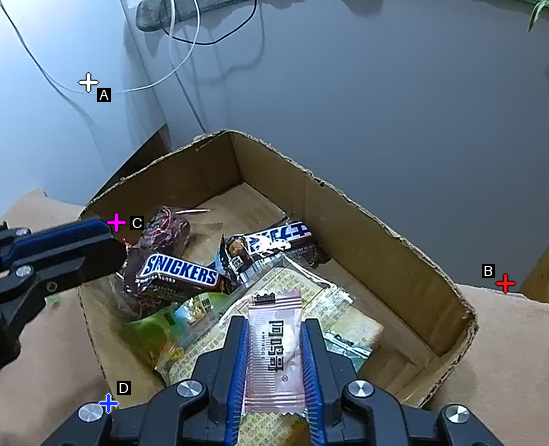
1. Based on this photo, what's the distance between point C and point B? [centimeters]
87.2
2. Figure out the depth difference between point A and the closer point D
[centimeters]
33.7
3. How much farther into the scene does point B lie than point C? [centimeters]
41.1
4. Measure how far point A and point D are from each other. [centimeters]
59.2
